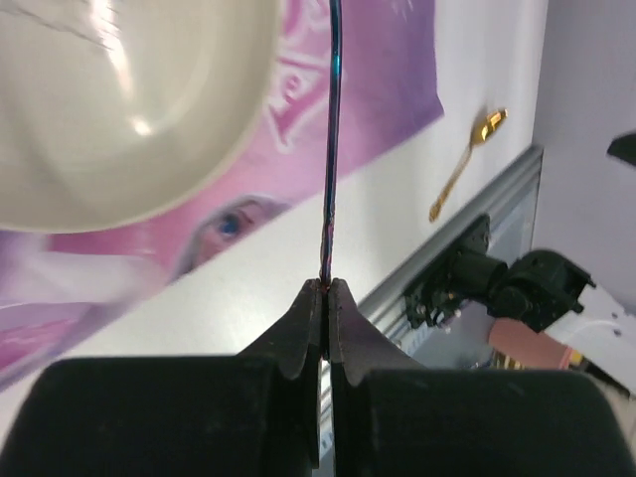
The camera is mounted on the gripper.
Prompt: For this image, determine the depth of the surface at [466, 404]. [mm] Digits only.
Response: 31

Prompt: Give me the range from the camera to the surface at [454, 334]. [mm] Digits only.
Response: 633

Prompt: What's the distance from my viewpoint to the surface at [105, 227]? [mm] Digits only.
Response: 180

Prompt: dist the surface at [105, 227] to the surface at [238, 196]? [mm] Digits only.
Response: 91

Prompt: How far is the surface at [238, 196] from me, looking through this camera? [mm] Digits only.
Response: 254

